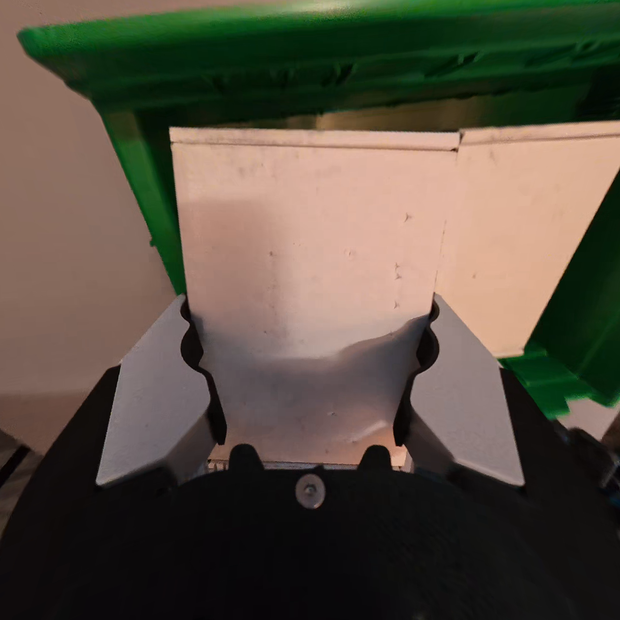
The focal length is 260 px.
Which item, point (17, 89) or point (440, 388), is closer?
point (440, 388)

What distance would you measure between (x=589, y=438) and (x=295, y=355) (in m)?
0.41

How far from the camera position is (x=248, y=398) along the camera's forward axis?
12.4 centimetres

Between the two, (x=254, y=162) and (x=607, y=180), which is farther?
(x=607, y=180)

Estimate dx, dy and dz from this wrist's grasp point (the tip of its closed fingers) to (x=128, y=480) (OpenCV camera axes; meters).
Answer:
(-0.038, 0.050, -0.098)

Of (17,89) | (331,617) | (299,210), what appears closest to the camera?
(331,617)

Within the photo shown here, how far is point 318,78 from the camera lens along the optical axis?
10.4 cm

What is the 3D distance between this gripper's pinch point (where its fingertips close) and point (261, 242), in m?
0.06

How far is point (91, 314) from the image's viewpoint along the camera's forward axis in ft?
0.70

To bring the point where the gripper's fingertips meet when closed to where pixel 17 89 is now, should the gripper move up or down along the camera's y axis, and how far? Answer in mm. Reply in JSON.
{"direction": "up", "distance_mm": 105}

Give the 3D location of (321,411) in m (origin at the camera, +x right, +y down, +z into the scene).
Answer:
(0.005, 0.049, 0.126)

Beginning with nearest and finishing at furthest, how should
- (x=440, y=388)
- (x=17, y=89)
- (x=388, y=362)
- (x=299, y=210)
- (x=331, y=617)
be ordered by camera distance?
(x=331, y=617), (x=440, y=388), (x=299, y=210), (x=388, y=362), (x=17, y=89)

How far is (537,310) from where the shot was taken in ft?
0.63

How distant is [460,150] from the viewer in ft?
0.43

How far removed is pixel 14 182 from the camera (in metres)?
0.16

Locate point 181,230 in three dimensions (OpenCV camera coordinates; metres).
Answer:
(-0.050, -0.031, 0.100)

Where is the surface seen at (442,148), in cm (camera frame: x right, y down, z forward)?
(4.6, -5.6, 9.0)

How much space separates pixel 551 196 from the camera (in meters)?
0.15

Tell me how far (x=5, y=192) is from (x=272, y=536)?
0.25m

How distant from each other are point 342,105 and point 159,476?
0.18m

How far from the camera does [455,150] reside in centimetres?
9.1

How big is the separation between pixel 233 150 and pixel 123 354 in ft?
0.75

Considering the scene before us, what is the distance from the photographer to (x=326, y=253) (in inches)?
4.03

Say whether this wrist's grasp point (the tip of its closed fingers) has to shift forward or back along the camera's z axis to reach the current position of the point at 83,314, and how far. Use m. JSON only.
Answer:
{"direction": "forward", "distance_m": 0.061}

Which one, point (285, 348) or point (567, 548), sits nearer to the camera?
point (567, 548)

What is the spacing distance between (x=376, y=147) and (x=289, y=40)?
3.9 cm

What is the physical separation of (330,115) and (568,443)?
454mm
